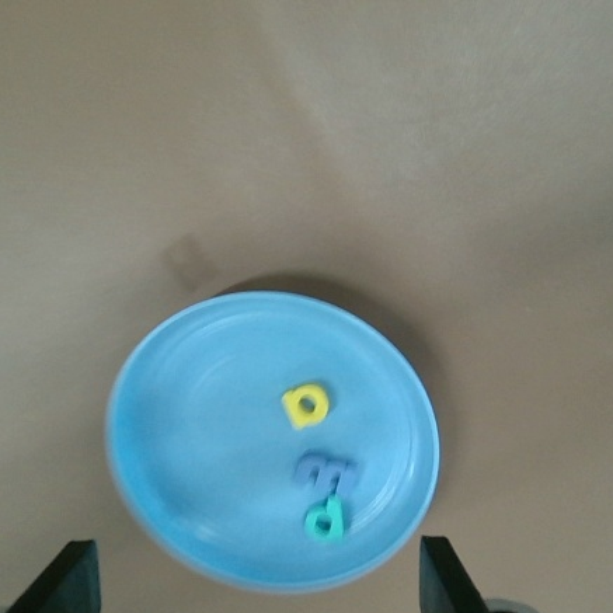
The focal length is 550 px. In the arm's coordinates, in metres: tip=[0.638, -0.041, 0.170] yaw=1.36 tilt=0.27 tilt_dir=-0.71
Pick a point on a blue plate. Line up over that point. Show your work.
Blue plate: at (225, 483)
Where the gripper would land: (314, 360)
Offset right in the picture ≈ -0.059 m
Offset up in the picture ≈ -0.087 m
Picture right, in the arm's axes = (cos(yaw), sin(yaw)) = (cos(1.36), sin(1.36)) = (0.209, 0.978)
Picture up, in the arm's axes = (-sin(yaw), cos(yaw)) = (-0.978, 0.209)
Move = offset right · picture right + offset up · picture up = -0.059 · (0.209, 0.978) + (-0.087) · (-0.978, 0.209) = (0.073, -0.076) m
Goal = tip + move = (0.638, -0.041) + (0.073, -0.076) = (0.711, -0.117) m
Distance to move = √(0.073² + (-0.076)²) = 0.105 m
Lined up before the move (within 0.02 m)? 0.105 ≥ 0.02, so no
